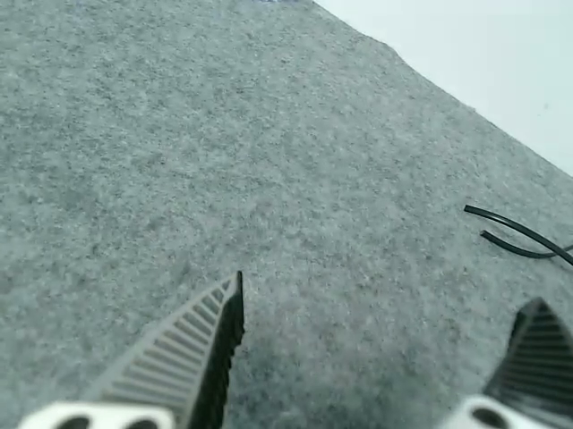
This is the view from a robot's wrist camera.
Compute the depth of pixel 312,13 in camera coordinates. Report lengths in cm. 39.5 cm.
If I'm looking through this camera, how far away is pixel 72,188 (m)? 0.199 m.
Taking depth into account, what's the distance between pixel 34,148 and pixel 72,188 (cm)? 3.0 cm.
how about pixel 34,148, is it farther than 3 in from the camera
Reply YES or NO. YES.
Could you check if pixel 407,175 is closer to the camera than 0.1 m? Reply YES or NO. NO.
